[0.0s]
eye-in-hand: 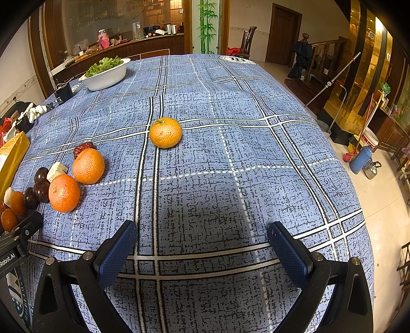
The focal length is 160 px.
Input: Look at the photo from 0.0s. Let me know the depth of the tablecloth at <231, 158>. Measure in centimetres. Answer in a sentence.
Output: Its depth is about 15.3 cm.
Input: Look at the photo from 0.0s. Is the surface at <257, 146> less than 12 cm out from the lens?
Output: no
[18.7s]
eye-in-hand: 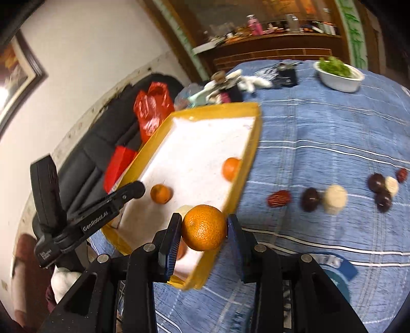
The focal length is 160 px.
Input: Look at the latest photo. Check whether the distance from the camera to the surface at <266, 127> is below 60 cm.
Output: yes
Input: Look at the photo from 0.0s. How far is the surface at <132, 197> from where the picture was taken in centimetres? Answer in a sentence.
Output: The surface at <132, 197> sits about 12.7 cm away.
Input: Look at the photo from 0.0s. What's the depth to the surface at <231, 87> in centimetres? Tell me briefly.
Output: 25.4 cm, roughly.
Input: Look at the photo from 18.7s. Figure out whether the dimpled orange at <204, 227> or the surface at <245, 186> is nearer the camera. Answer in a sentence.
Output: That's the dimpled orange at <204, 227>.
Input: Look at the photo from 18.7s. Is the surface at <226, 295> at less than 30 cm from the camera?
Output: yes
